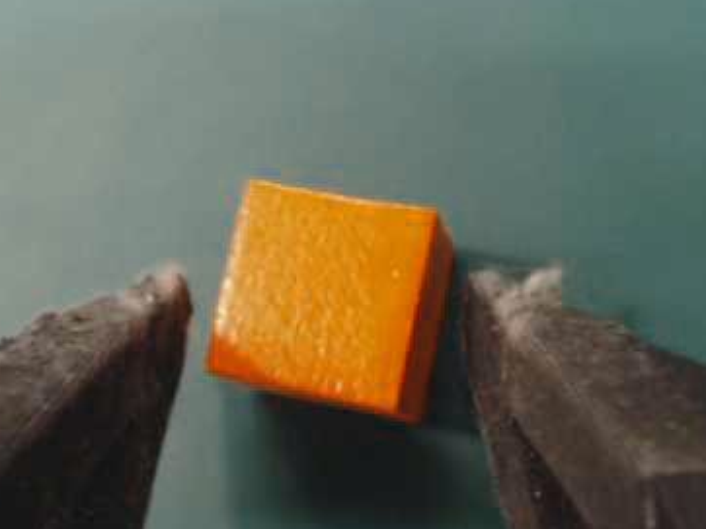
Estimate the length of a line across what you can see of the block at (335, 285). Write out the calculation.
Real span ~ 2.2 cm
Opposite edges: (313, 401), (353, 198)
Span in the image = sqrt((353 - 313)**2 + (401 - 198)**2) = 207 px
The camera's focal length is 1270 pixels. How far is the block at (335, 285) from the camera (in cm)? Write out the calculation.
Distance = focal length * real span / span in the image = 1270 * 2.2 / 207 = 13.5 cm
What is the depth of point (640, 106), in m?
0.163
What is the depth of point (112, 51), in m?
0.175
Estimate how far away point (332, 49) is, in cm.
17.0
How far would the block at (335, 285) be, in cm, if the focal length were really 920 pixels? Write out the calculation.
Distance = focal length * real span / span in the image = 920 * 2.2 / 207 = 9.8 cm
